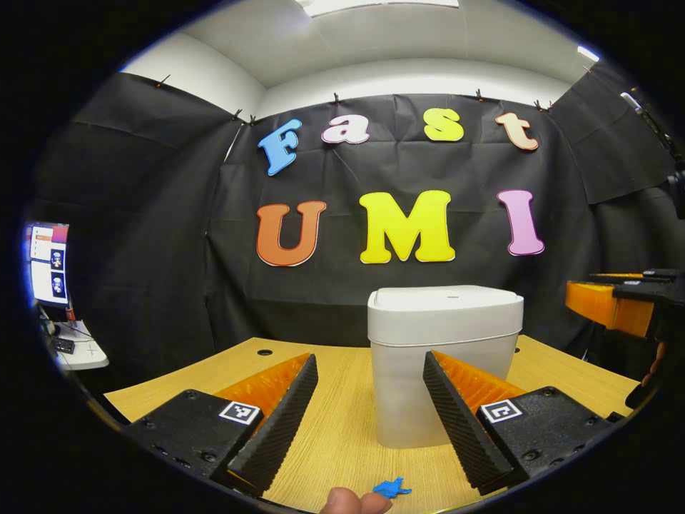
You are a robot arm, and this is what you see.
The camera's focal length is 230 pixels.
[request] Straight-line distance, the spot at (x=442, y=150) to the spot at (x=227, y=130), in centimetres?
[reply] 108cm.
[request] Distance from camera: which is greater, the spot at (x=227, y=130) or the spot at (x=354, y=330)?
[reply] The spot at (x=227, y=130).
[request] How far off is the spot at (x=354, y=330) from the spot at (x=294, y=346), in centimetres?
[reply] 21cm.
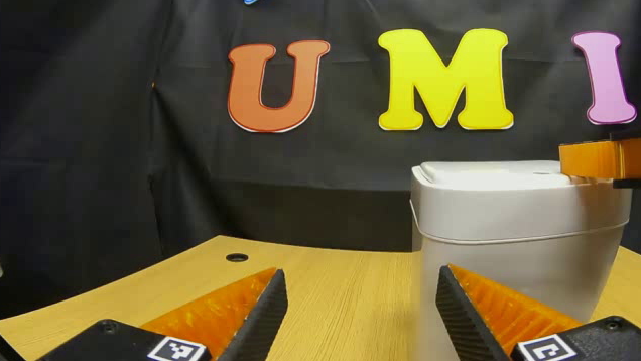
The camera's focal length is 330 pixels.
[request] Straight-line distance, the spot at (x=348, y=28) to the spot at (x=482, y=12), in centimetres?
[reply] 36cm.
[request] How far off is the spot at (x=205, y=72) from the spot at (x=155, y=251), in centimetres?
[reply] 60cm.
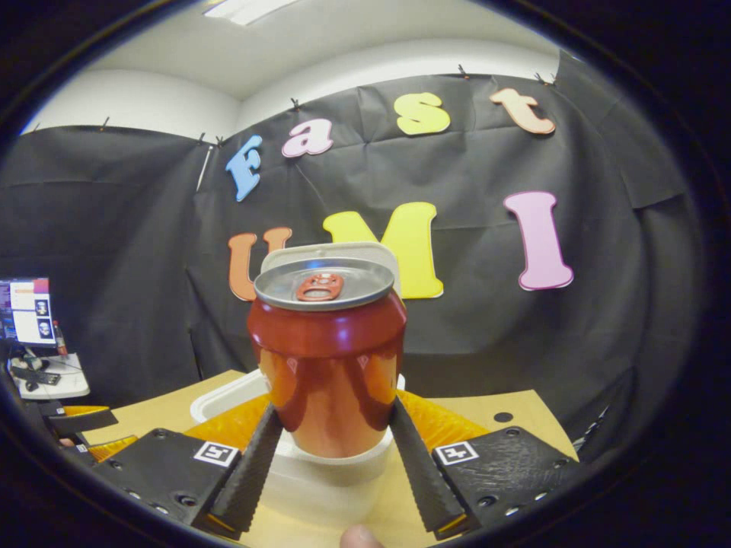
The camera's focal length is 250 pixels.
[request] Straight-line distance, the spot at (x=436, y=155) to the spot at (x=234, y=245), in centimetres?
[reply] 85cm.
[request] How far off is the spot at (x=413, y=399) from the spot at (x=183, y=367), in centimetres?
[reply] 123cm.
